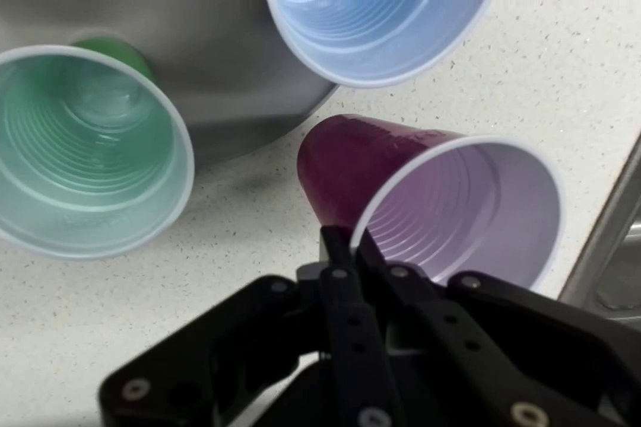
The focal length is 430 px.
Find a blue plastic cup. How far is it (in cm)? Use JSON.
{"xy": [369, 42], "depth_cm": 20.1}
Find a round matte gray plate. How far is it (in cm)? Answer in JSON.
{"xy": [245, 92], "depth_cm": 28.6}
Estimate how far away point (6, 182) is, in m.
0.194
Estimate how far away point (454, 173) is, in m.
0.207
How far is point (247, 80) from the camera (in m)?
0.282
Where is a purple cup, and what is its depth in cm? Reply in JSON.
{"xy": [450, 194], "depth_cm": 21.1}
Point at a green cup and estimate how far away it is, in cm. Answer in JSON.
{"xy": [65, 152], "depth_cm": 24.3}
